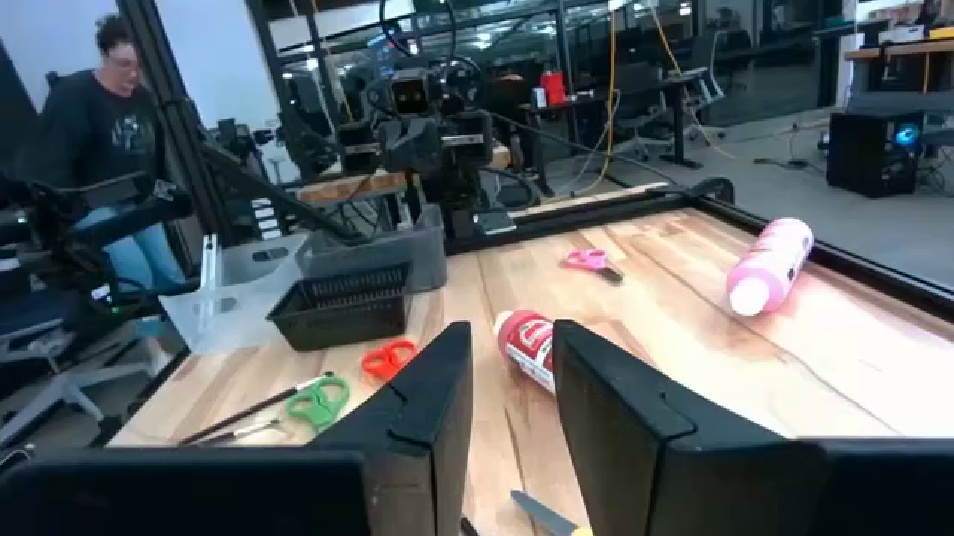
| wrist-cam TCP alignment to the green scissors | Left 15.4cm, down 21.2cm. |
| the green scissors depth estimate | 42.6cm. |
